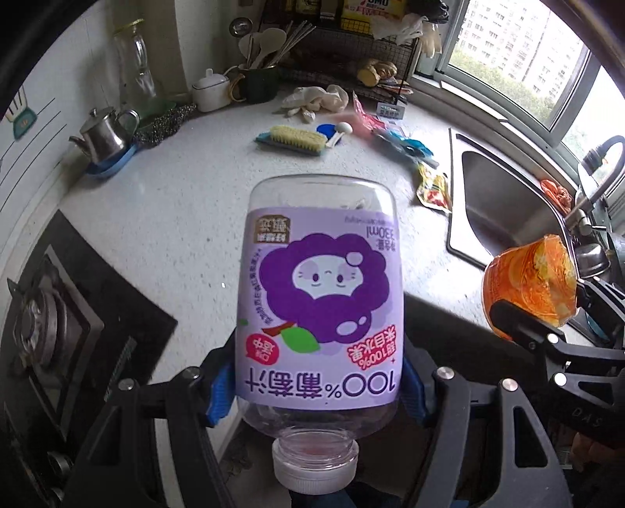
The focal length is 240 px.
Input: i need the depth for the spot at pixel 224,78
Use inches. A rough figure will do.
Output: Along the camera's viewing axis, the spot at pixel 224,78 is 14 inches out.
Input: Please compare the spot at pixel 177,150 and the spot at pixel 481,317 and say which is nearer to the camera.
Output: Comparing the spot at pixel 177,150 with the spot at pixel 481,317, the nearer to the camera is the spot at pixel 481,317.
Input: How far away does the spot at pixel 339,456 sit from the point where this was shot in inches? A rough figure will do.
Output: The depth of the spot at pixel 339,456 is 3 inches.
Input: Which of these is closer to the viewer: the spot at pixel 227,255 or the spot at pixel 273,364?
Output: Of the spot at pixel 273,364 and the spot at pixel 227,255, the one nearer the lens is the spot at pixel 273,364.
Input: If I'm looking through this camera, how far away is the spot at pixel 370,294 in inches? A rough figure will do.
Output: In this image, the depth of the spot at pixel 370,294 is roughly 3 inches.
